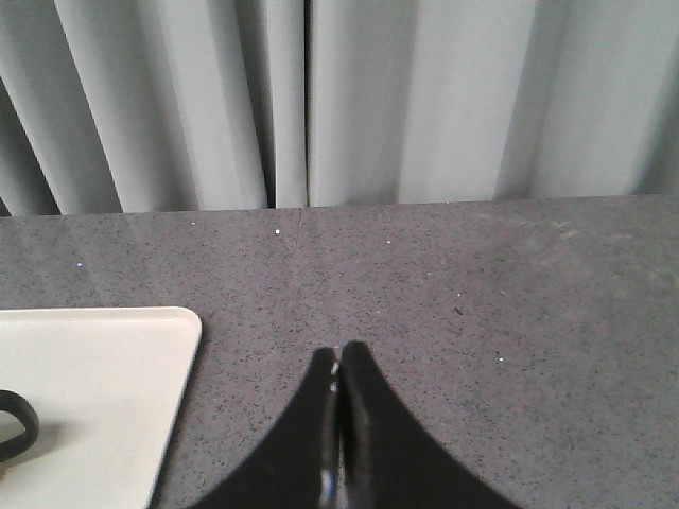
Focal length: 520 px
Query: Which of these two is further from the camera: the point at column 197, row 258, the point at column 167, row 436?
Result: the point at column 197, row 258
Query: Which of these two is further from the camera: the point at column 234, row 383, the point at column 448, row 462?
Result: the point at column 234, row 383
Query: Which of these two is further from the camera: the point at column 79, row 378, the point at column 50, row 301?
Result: the point at column 50, row 301
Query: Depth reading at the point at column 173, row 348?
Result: 18.9 in
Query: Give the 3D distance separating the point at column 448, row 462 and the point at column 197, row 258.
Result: 21.5 in
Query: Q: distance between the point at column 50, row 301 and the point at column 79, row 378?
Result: 4.9 in
